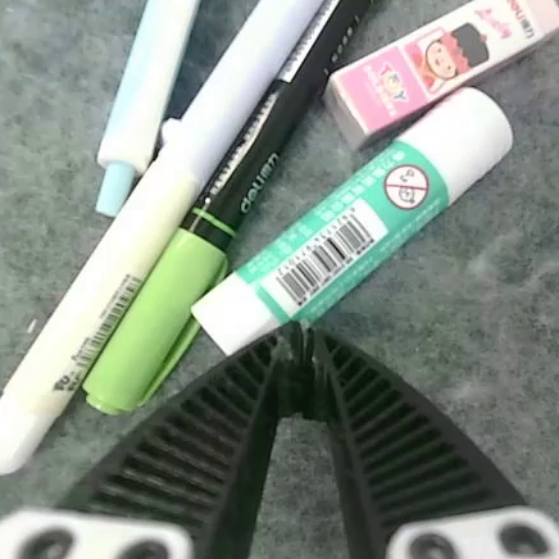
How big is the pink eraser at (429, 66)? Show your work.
Physical size ≈ 6.1 cm
Edges: (334, 116), (555, 2)
Apparent size = sqrt((555 - 334)^2 + (116 - 2)^2) = 249 px
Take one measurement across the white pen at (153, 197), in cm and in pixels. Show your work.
Physical size ≈ 1.1 cm
Edges: (137, 187), (182, 216)
Apparent size = sqrt((182 - 137)^2 + (216 - 187)^2) = 54 px
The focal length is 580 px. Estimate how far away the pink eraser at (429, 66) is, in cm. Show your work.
Depth = focal length * physical size / apparent size = 580 * 6.1 / 249 = 14.2 cm
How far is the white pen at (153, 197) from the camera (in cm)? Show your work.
Depth = focal length * physical size / apparent size = 580 * 1.1 / 54 = 11.8 cm
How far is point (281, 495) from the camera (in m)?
0.132
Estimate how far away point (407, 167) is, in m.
0.127
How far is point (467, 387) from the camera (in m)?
0.142
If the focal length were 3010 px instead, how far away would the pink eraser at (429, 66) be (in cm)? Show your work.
Depth = focal length * physical size / apparent size = 3010 * 6.1 / 249 = 73.7 cm
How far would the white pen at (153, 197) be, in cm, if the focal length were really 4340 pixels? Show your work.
Depth = focal length * physical size / apparent size = 4340 * 1.1 / 54 = 88.4 cm
